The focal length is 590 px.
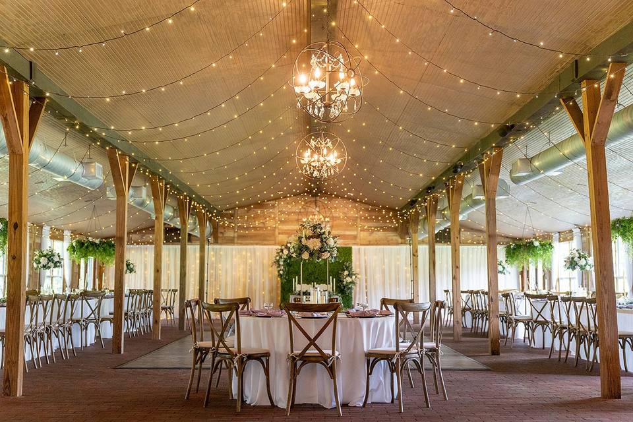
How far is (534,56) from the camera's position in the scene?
7.08 m

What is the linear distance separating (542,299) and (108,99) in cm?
839

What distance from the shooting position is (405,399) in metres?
6.28

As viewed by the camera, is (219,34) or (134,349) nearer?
(219,34)

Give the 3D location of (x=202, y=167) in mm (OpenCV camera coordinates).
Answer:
(-2667, -1022, 13688)

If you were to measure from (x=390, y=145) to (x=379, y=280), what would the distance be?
8.64 meters

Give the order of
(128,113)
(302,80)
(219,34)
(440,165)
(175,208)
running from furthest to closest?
(175,208) > (440,165) > (128,113) > (219,34) > (302,80)

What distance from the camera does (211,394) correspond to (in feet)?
21.6

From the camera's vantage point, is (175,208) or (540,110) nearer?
(540,110)

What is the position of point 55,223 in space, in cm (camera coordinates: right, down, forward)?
(-765, 36, 1717)

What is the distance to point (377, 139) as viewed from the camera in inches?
494

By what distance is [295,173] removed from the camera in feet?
56.4

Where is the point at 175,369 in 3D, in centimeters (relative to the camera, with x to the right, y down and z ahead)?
(-202, 226, 838)

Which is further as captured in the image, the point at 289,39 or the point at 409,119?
the point at 409,119

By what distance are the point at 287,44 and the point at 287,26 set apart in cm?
56

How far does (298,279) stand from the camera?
1844 centimetres

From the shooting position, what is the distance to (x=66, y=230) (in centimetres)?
1873

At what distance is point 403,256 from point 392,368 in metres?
14.5

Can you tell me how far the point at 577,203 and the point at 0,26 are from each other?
13.0 meters

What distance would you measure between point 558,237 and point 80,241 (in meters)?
14.4

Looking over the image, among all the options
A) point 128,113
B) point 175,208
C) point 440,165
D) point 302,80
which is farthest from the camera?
point 175,208

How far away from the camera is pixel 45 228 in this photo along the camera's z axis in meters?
17.1

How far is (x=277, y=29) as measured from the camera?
815 cm
